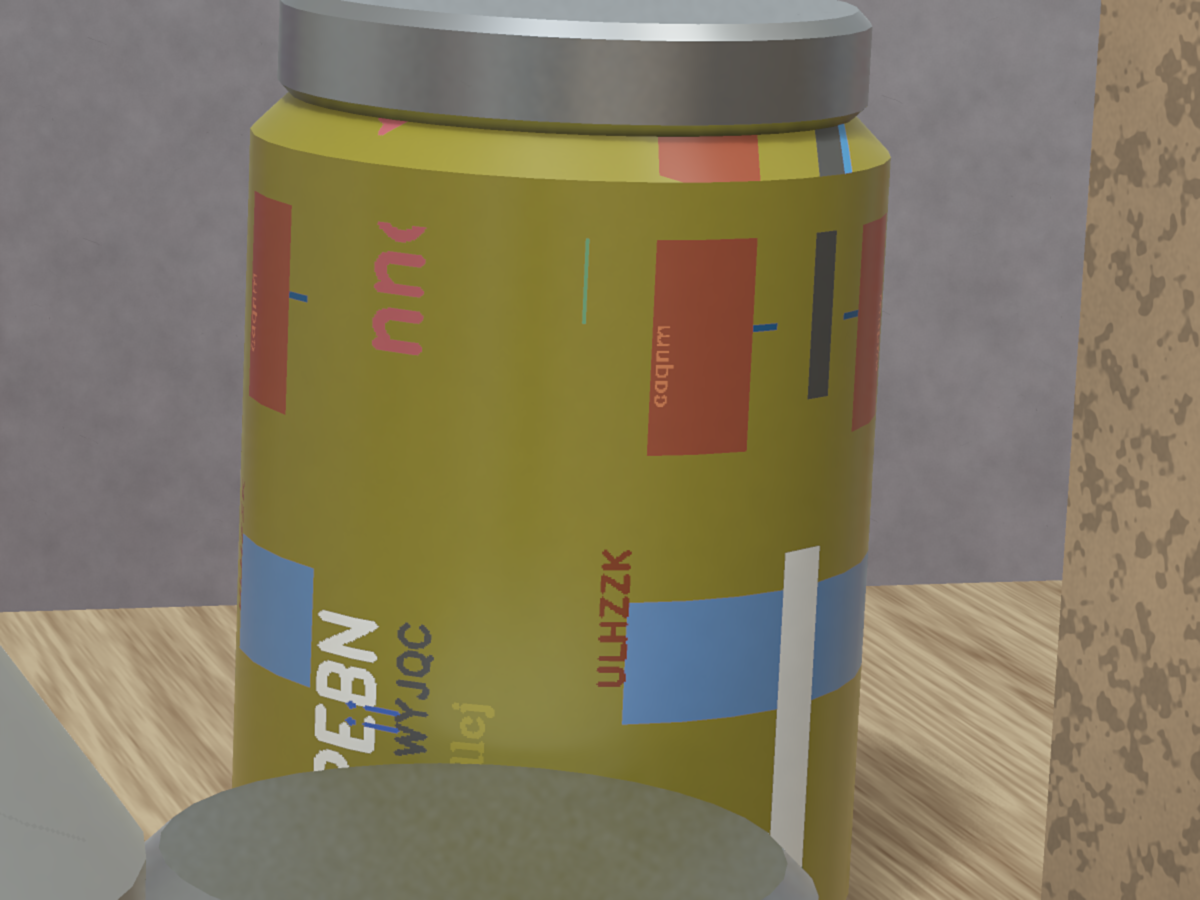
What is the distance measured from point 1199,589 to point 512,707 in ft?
0.356

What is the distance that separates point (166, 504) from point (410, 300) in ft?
11.121

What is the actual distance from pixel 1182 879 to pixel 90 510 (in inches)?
137.50

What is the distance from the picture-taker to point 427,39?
0.535 m

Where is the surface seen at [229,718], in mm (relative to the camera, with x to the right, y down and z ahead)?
(-63, 45, 694)

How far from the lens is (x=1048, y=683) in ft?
2.437

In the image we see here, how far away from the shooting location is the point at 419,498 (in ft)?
1.779

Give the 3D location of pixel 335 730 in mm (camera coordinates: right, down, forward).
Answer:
(-36, 38, 555)

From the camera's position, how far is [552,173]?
53.1 cm

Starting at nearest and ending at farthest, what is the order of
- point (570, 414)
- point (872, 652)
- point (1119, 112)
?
point (1119, 112), point (570, 414), point (872, 652)

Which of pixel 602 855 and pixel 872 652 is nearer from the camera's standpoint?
pixel 602 855

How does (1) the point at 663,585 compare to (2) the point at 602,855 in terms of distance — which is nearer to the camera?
(2) the point at 602,855

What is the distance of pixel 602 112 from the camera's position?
0.533 metres

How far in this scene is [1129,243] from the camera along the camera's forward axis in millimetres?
482

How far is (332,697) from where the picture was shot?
1.820 ft

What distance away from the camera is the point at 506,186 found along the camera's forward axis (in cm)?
53.1

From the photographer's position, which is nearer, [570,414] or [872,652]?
[570,414]

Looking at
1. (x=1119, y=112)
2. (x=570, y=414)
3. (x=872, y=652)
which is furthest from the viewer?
(x=872, y=652)

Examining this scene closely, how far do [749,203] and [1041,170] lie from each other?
3.109m

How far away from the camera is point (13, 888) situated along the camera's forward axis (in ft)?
0.811

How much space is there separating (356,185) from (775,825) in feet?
0.344

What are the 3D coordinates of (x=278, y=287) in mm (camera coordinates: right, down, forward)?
(-44, -22, 556)

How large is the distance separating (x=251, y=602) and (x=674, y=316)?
78 millimetres
